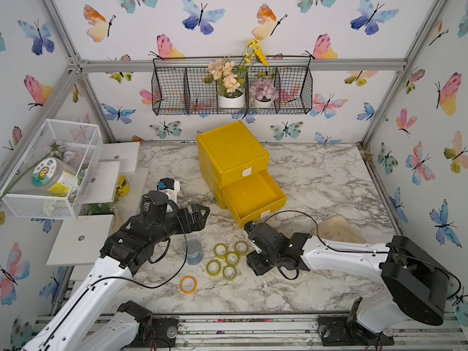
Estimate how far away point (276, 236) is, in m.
0.68
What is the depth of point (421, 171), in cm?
91.6
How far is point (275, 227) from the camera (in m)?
0.97
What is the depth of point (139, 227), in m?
0.56
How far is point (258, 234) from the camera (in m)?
0.68
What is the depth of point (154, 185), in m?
1.09
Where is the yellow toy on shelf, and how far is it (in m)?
(123, 188), 1.002 m
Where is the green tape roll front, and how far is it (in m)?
(229, 272), 0.864 m
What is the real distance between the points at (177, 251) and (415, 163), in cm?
89.9
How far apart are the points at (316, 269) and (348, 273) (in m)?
0.07
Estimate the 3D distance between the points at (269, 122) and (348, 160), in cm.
39.0
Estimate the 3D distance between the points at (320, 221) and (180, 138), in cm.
71.7
